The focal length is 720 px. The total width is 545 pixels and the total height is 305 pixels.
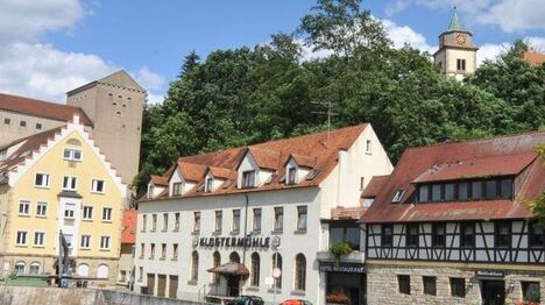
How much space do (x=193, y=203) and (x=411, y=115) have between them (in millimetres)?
16441

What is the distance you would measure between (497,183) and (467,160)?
369 centimetres

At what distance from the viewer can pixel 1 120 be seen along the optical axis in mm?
77093

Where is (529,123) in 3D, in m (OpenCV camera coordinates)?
(18.35, -2.03, 51.97)

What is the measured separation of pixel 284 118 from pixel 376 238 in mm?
25500

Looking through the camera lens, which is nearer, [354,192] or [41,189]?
[354,192]

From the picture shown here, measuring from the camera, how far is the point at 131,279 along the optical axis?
184ft

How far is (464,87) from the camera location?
54522 mm

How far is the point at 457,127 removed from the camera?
5114 cm

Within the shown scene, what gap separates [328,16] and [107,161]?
2455 cm

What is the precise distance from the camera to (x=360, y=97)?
5483 cm

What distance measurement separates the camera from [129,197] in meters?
79.3

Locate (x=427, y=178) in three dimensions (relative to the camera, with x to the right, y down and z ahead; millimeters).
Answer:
(7667, 1296, 35681)

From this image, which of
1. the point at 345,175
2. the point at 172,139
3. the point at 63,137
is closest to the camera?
the point at 345,175

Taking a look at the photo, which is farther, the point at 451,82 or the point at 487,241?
the point at 451,82

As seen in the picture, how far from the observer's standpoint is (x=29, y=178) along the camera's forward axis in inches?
2302

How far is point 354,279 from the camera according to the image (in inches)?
1526

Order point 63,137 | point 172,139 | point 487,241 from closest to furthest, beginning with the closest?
point 487,241
point 63,137
point 172,139

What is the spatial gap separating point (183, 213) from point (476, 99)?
23023 millimetres

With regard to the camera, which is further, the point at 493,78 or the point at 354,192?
the point at 493,78

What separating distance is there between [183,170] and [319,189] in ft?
50.3

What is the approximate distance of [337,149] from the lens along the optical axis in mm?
42730

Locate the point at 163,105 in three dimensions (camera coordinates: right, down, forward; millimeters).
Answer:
(-12002, -5194, 79459)
